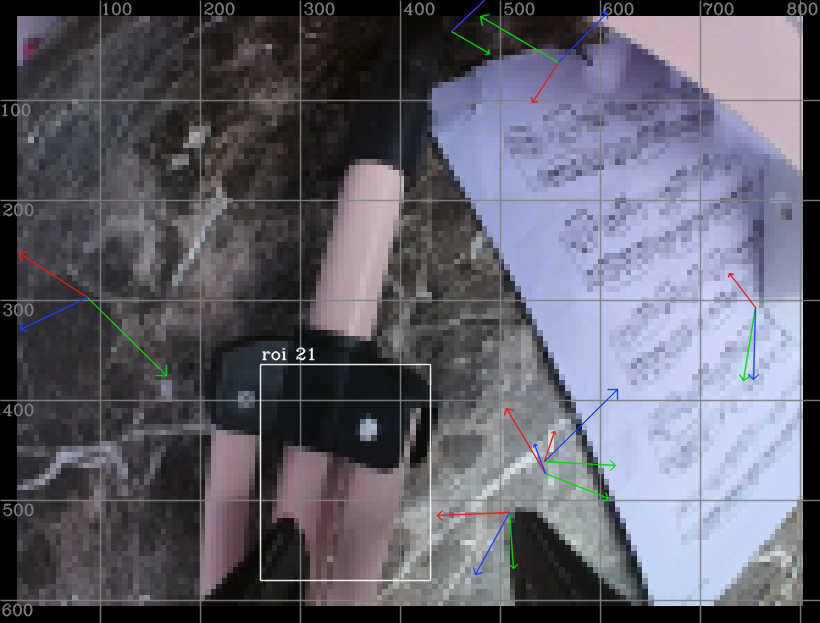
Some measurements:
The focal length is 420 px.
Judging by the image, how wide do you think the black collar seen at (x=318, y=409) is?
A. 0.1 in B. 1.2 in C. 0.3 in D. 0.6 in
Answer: B.
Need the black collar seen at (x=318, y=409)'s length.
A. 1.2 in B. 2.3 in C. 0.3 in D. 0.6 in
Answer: B.
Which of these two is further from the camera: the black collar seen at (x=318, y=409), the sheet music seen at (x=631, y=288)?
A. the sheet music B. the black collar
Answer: A.
